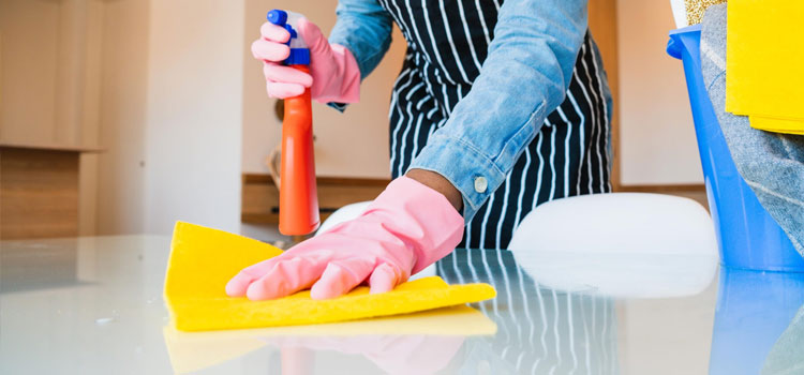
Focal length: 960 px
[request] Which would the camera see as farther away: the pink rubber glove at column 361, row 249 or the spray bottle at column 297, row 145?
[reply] The spray bottle is the farther one.
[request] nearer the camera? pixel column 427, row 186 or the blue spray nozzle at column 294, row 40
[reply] Pixel column 427, row 186 sits closer.
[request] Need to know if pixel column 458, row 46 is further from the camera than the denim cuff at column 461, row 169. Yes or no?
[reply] Yes
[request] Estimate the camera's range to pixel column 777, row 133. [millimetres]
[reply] 901 mm, roughly.
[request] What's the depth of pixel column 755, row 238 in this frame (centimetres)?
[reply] The camera is 102.0 cm from pixel column 755, row 238.
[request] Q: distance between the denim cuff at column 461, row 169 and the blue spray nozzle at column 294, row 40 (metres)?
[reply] Roughly 0.285 m.
